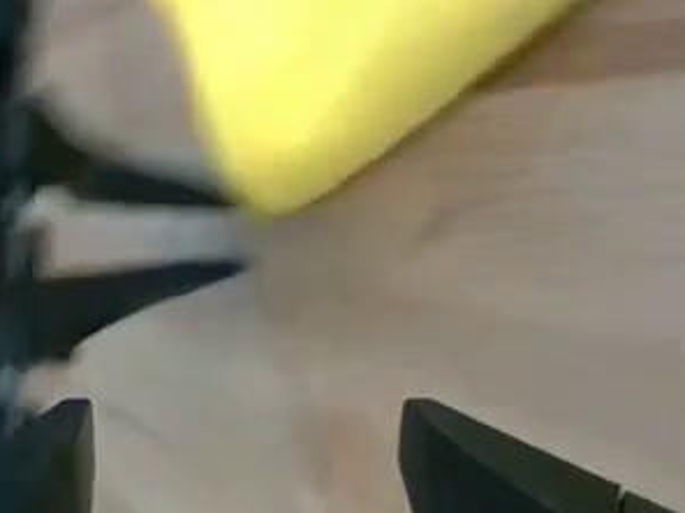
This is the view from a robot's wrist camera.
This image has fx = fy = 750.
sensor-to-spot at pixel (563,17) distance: 18 cm.
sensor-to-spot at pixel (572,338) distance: 17 cm.
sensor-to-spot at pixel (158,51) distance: 31 cm.
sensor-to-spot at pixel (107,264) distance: 35 cm.
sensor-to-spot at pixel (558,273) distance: 18 cm.
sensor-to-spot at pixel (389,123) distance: 19 cm.
